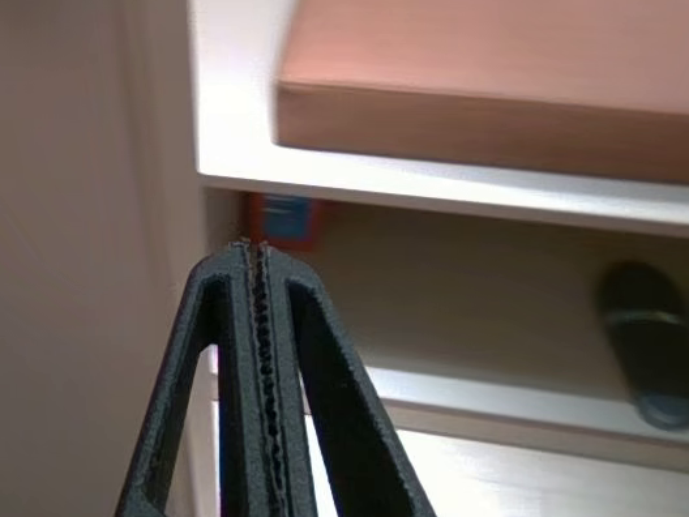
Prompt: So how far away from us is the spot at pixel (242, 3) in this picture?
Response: Looks like 115.0 cm.

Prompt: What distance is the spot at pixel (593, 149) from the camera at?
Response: About 92.5 cm.

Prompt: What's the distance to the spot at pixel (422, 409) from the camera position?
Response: Maybe 118.5 cm.

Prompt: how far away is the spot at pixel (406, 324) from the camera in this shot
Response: Roughly 126.6 cm.

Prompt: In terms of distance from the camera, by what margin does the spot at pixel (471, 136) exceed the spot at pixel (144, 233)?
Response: Around 44.7 cm, I think.

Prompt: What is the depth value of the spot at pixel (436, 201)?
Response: I'd estimate 91.9 cm.

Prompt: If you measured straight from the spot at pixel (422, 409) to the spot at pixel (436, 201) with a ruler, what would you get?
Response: Close to 37.5 cm.

